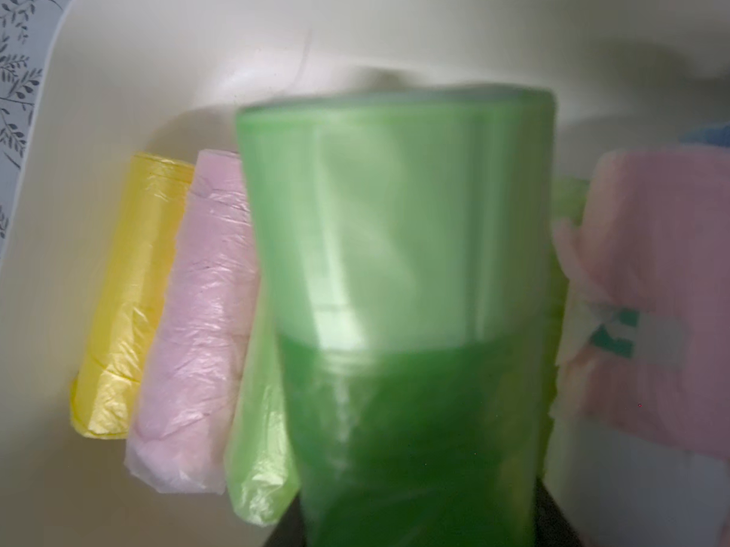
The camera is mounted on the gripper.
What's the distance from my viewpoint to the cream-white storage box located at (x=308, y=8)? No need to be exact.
roughly 165 millimeters
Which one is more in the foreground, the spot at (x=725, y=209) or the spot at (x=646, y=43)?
the spot at (x=725, y=209)
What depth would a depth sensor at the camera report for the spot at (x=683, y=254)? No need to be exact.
roughly 76 millimeters
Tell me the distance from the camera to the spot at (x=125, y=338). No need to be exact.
roughly 212 millimeters
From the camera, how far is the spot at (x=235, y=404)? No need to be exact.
roughly 182 millimeters
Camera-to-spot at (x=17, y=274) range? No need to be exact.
roughly 202 millimeters
